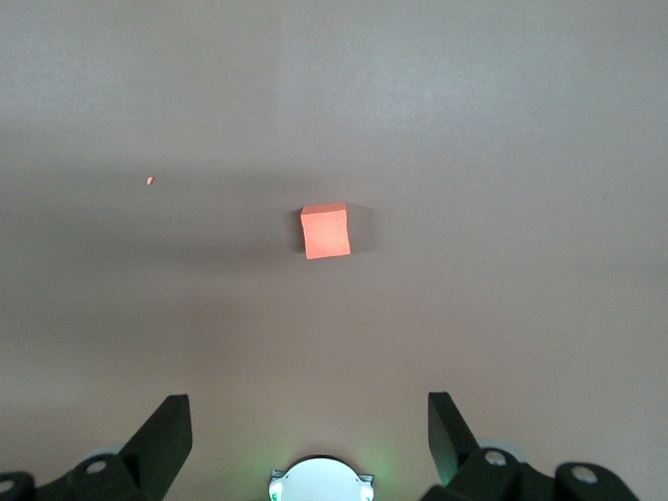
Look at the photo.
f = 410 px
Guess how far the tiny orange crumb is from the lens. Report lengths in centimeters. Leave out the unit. 59
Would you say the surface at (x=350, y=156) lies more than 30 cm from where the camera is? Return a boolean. True
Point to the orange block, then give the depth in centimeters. (x=326, y=231), 54 cm
